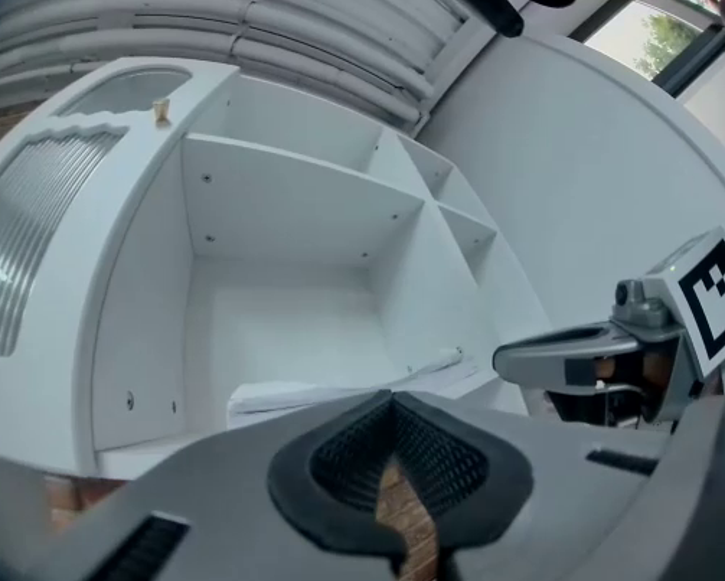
From the viewpoint of this photo, the book at column 323, row 394 is 16 centimetres away.
From where the picture was taken, the spot at column 503, row 287 is about 51 centimetres away.
In camera coordinates, the spot at column 510, row 219 has a depth of 78 centimetres.
Relative to the camera, the spot at column 241, row 270 sits at a depth of 41 centimetres.
As for the spot at column 587, row 247 and the spot at column 437, row 267, the farther away is the spot at column 587, row 247.
The distance between the camera and the spot at column 387, row 258 comes out to 48 centimetres.
